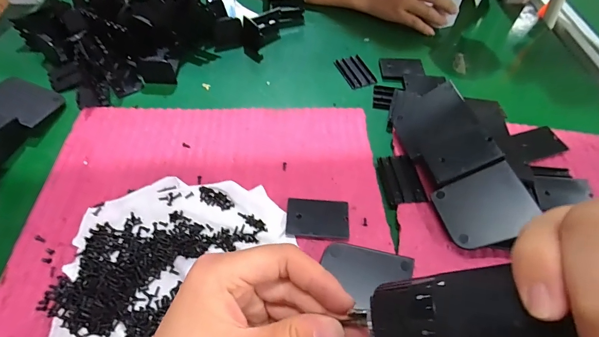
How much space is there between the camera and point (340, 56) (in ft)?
1.506

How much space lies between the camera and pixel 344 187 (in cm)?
33.3

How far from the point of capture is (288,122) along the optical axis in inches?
14.82

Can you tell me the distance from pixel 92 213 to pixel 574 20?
689mm

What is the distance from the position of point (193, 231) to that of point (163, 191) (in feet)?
0.172

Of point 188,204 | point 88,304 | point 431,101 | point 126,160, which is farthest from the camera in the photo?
point 431,101

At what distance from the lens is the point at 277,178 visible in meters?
0.337

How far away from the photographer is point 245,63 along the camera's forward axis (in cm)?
44.6

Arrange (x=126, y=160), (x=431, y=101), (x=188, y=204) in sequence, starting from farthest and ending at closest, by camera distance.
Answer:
(x=431, y=101), (x=126, y=160), (x=188, y=204)

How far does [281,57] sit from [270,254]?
33.7 centimetres

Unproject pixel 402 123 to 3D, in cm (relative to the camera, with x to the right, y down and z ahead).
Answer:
(10.8, -4.7, 36.0)

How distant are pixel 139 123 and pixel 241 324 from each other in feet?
0.888

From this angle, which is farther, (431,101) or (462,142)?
(431,101)

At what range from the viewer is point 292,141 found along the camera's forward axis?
1.189ft

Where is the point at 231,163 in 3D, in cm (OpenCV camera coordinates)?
(-6.8, -0.5, 34.5)

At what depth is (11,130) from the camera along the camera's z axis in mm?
340

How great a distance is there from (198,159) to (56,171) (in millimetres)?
135

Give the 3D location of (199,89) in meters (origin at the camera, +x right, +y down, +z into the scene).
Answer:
(-0.120, -0.094, 0.411)

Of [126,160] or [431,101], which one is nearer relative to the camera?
[126,160]

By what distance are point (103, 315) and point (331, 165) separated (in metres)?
0.228

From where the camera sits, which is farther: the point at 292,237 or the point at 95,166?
the point at 95,166

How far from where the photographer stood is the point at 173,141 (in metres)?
0.355

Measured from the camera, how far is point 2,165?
339 millimetres
